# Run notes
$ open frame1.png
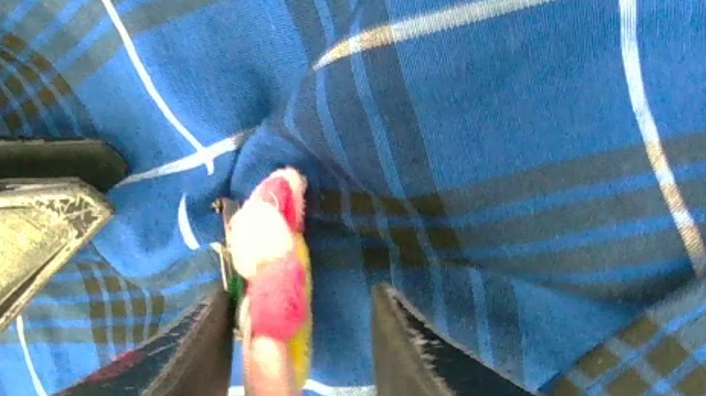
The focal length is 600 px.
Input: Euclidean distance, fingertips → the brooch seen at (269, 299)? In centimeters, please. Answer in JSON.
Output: {"value_cm": 1.7}
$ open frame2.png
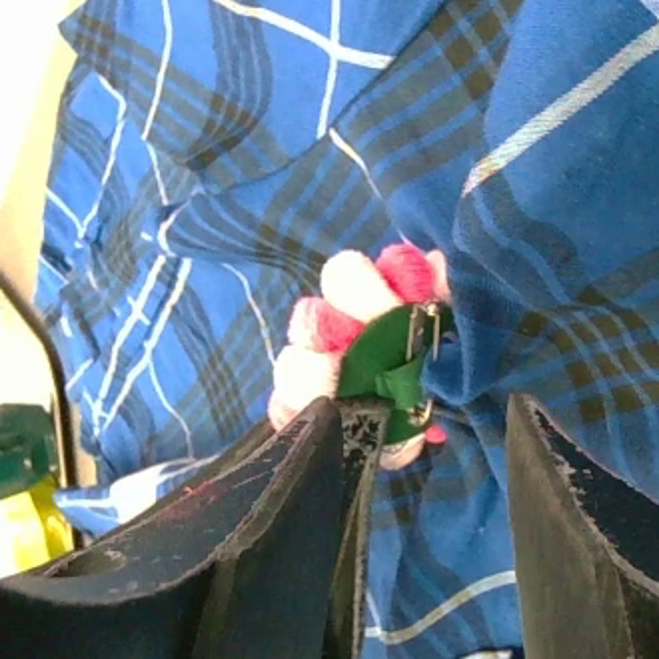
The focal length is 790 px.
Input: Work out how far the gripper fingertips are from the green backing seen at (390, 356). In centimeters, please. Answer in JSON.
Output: {"value_cm": 4.7}
